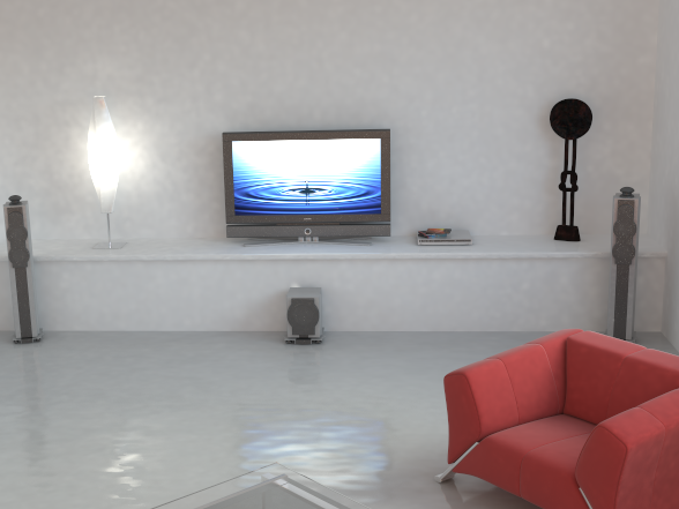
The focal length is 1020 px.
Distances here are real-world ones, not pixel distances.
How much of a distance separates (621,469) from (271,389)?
2.95 m

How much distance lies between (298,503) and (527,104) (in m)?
4.67

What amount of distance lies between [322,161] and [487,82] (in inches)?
57.7

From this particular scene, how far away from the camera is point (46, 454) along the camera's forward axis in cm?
595

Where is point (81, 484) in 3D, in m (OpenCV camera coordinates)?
(-1.42, 1.27, 5.56)

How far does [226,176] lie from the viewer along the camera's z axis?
8.35m

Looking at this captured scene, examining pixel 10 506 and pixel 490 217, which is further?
pixel 490 217

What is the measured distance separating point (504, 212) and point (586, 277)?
0.92 m

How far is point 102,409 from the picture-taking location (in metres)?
6.64

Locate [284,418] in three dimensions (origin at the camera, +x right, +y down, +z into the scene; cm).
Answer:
(-35, 104, 646)

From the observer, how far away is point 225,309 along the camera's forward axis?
824 centimetres

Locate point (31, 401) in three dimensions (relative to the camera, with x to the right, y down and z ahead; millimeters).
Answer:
(-2077, 991, 6789)

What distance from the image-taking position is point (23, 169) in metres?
8.66

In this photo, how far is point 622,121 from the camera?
329 inches

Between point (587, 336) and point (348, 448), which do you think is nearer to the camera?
point (587, 336)

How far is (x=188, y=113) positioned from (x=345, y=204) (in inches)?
59.9

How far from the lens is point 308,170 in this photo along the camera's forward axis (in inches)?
327

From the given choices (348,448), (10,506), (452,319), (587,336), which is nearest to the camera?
(10,506)

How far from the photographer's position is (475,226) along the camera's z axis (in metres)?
8.61

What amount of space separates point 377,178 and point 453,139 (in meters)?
0.72

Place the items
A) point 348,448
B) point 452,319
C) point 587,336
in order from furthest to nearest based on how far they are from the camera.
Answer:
point 452,319, point 348,448, point 587,336

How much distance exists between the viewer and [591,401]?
5410 mm

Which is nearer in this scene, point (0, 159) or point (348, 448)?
point (348, 448)
